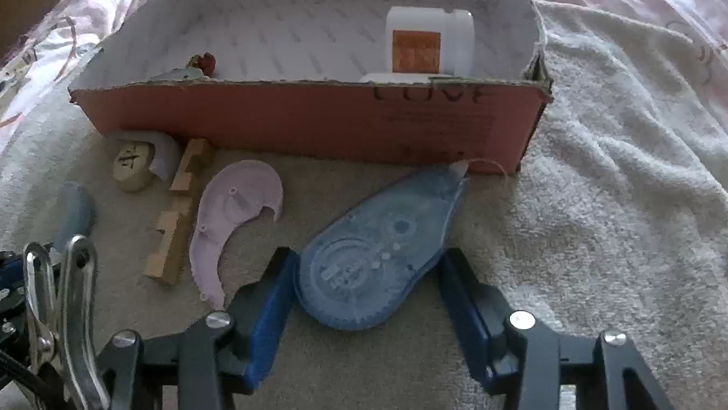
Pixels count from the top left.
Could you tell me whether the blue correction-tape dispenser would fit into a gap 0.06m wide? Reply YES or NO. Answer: YES
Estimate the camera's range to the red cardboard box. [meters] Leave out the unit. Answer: 0.130
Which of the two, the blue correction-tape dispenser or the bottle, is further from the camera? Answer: bottle
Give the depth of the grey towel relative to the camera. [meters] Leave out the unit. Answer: 0.131
